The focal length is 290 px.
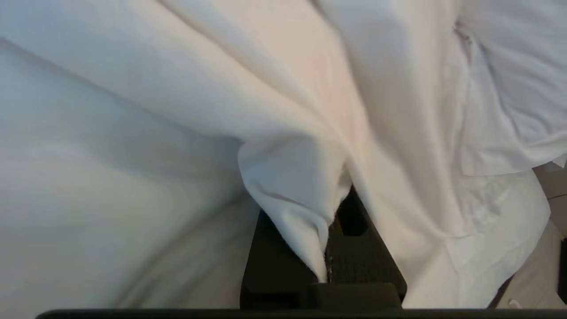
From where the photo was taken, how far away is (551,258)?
0.58 meters

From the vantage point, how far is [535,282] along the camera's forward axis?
0.53 meters

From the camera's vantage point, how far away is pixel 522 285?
50.6 centimetres

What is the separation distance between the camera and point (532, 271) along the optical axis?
0.54m

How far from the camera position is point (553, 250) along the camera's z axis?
0.60 meters
